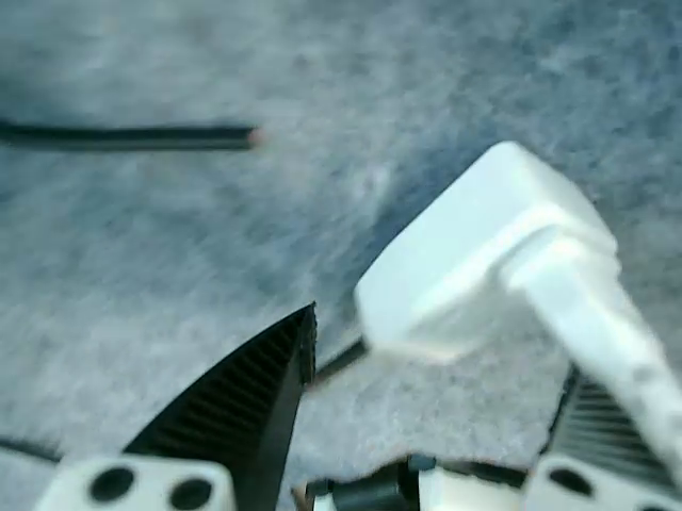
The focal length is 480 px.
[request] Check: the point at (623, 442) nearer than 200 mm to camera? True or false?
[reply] True
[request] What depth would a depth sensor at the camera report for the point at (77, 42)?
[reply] About 109 mm.
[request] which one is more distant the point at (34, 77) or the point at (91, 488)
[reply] The point at (34, 77), it's more distant.
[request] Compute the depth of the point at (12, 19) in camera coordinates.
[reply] Around 105 mm.
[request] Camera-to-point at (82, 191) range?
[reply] Depth: 125 mm.
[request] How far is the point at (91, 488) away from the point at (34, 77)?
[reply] Estimated: 92 mm.
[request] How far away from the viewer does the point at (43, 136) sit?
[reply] It's about 118 mm away.
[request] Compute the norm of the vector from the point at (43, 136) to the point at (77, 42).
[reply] Roughly 25 mm.
